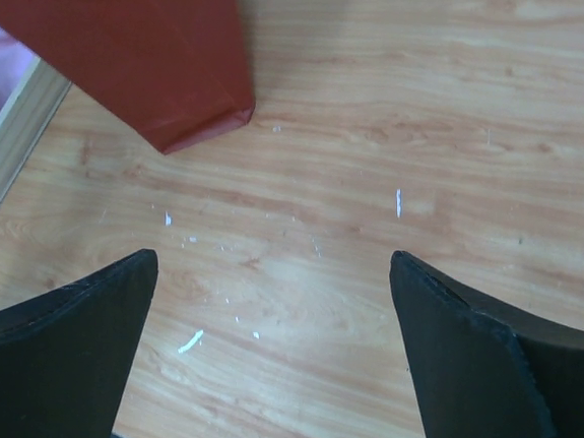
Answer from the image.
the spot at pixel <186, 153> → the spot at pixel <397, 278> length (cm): 37.3
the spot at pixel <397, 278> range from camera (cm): 14.2
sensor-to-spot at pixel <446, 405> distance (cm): 10.0
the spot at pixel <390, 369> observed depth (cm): 34.5
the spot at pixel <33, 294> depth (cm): 48.0
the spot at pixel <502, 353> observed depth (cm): 7.4
